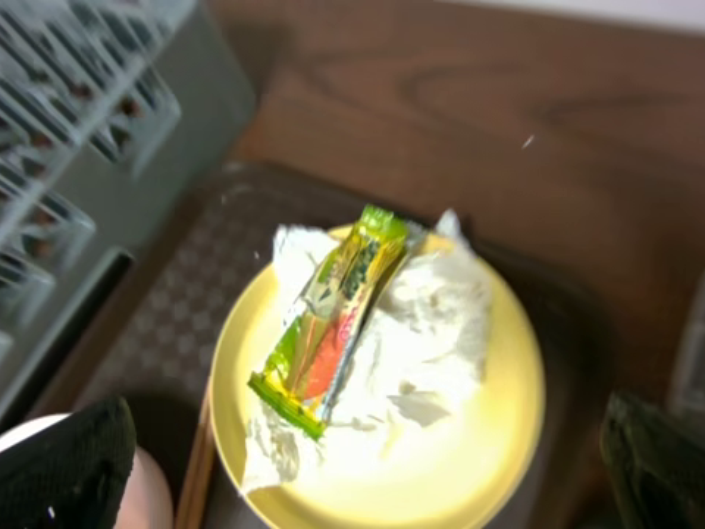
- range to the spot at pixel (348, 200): 33.7 centimeters
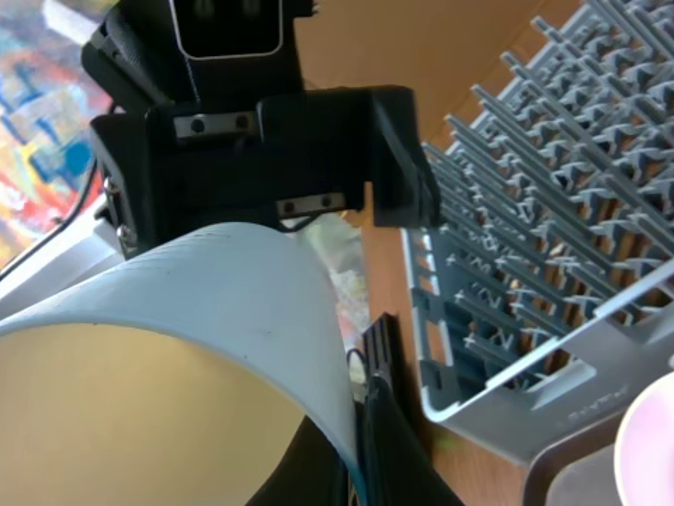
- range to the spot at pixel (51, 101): 88.4 centimeters
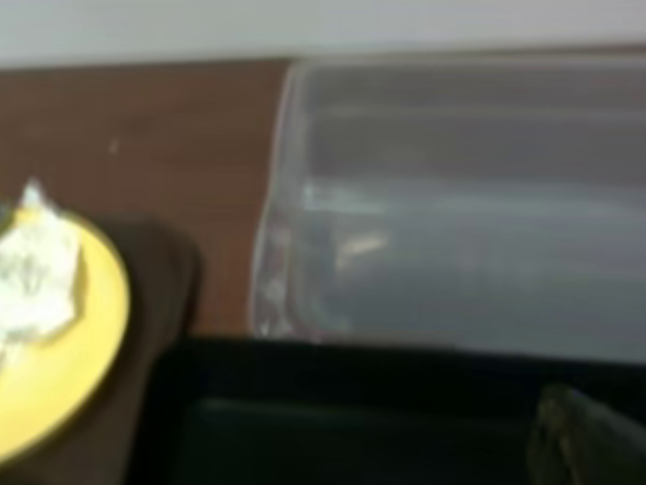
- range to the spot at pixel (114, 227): 42.7 centimeters
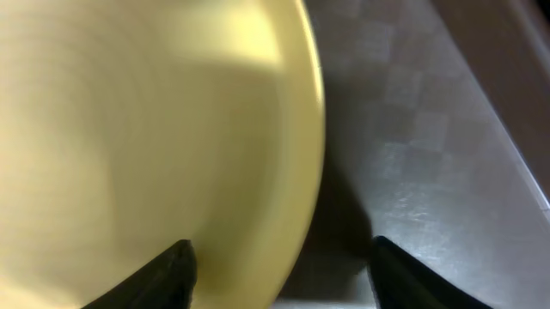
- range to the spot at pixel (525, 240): 9.7 centimeters
